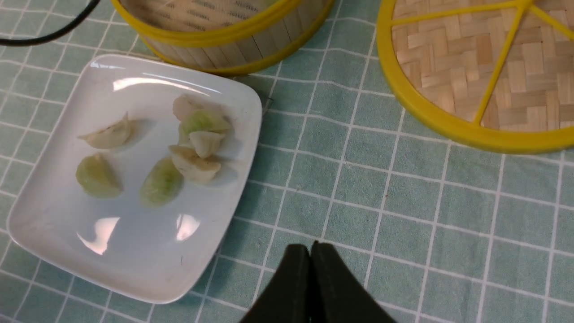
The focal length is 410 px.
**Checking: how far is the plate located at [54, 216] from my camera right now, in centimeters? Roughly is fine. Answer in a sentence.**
In this image, the depth of the plate located at [54, 216] is roughly 44 centimeters.

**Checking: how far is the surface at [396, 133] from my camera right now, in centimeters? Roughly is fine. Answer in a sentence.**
In this image, the depth of the surface at [396, 133] is roughly 40 centimeters.

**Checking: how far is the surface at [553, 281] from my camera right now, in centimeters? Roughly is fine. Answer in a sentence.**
In this image, the depth of the surface at [553, 281] is roughly 33 centimeters.

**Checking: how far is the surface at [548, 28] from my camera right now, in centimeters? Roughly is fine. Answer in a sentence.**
In this image, the depth of the surface at [548, 28] is roughly 36 centimeters.

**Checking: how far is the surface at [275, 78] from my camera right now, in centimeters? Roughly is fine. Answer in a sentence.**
In this image, the depth of the surface at [275, 78] is roughly 44 centimeters.

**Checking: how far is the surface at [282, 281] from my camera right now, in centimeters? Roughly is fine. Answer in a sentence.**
In this image, the depth of the surface at [282, 281] is roughly 9 centimeters.

